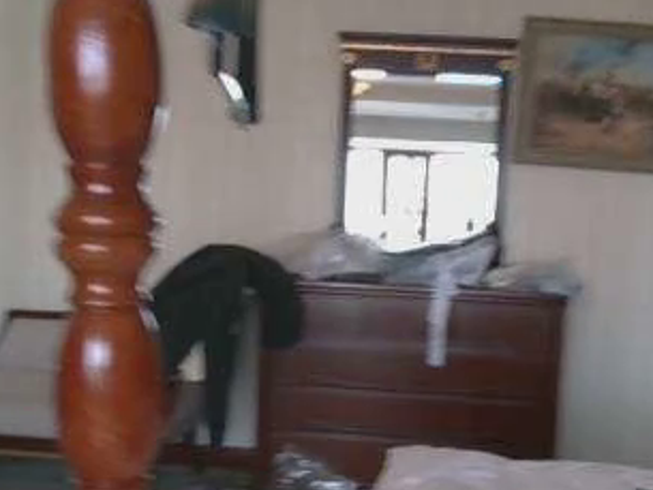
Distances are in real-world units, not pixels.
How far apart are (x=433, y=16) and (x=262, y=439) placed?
1.90 meters

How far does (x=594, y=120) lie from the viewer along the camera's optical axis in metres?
3.55

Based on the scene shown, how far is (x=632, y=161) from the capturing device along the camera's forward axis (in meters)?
3.54

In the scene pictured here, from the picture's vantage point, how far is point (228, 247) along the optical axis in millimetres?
3173

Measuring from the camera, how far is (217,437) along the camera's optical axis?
2.94 m

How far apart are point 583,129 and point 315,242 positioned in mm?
1254

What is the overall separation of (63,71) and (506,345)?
2.72 meters

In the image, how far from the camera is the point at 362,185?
364.5cm

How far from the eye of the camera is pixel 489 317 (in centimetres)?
314.1

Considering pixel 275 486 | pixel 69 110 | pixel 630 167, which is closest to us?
pixel 69 110

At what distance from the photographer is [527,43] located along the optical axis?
11.737ft

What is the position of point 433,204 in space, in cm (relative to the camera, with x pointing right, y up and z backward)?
(46.2, 16.9, -360.7)

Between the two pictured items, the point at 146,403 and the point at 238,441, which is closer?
the point at 146,403

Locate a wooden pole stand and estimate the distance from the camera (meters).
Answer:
[108, 326], 0.621 meters

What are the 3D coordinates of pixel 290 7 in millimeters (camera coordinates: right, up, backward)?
(-146, 1007, -3719)

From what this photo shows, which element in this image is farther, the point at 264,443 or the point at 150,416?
the point at 264,443

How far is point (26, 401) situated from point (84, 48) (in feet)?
9.27

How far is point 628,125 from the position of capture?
353.3 cm
